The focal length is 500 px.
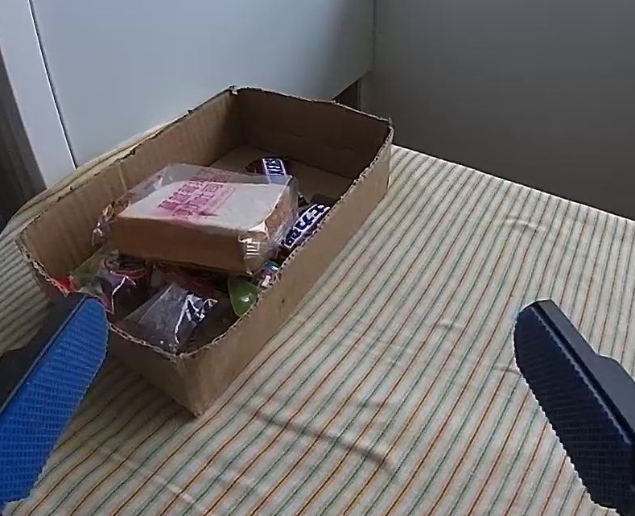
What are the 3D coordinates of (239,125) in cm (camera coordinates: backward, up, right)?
(-45.7, 12.4, -7.5)

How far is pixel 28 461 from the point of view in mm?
74

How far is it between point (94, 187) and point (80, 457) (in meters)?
0.194

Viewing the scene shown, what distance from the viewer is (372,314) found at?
0.330 m

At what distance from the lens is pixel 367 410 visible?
27.7 centimetres

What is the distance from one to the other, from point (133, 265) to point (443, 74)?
0.690m

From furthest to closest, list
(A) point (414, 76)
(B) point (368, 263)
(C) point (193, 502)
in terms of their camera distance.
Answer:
1. (A) point (414, 76)
2. (B) point (368, 263)
3. (C) point (193, 502)

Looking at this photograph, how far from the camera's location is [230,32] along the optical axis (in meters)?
0.531

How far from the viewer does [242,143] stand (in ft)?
1.538

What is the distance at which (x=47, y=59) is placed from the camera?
0.349 meters

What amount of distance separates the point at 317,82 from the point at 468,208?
0.434m

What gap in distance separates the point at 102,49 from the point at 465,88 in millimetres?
626

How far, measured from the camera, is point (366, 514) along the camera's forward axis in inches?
9.16

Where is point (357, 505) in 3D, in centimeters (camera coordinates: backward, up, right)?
(-23.6, -13.0, 2.1)

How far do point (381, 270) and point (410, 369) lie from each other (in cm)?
8.4

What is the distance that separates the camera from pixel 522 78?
0.737 metres

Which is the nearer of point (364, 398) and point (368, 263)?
point (364, 398)

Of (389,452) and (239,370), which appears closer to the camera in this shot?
(389,452)

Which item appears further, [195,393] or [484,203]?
[484,203]

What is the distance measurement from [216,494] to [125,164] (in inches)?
9.80

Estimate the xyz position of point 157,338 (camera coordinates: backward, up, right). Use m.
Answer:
(-0.274, -0.049, -0.091)

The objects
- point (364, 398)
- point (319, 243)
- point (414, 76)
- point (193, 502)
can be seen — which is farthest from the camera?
point (414, 76)

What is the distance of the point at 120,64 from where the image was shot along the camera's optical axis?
0.421m
